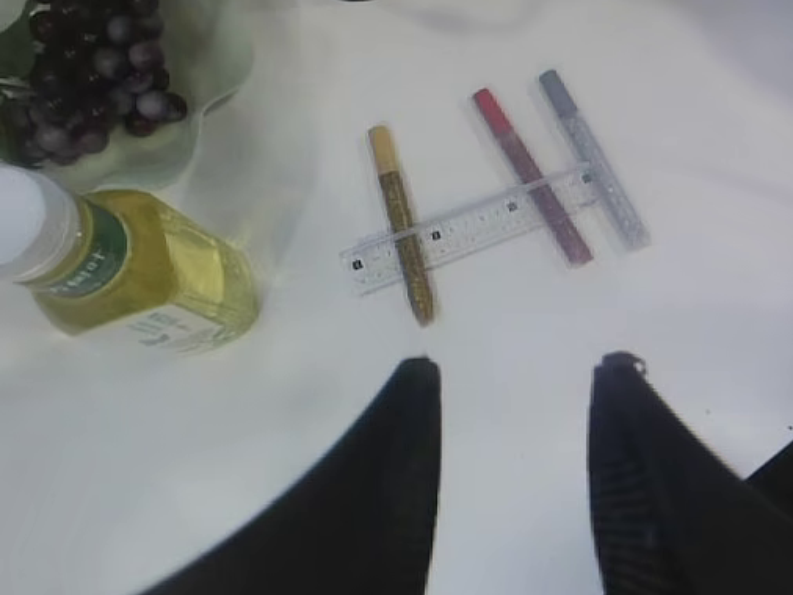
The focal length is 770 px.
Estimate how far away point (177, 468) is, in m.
0.45
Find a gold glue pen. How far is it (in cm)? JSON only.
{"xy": [384, 154], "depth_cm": 48.6}
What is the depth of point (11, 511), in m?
0.44
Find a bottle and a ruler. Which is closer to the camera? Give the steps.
Bottle: pixel (116, 265), depth ~ 32.1 cm
Ruler: pixel (475, 226), depth ~ 47.8 cm
Compare the depths: 32.1 < 47.8
Closer: bottle
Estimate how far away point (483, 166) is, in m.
0.49
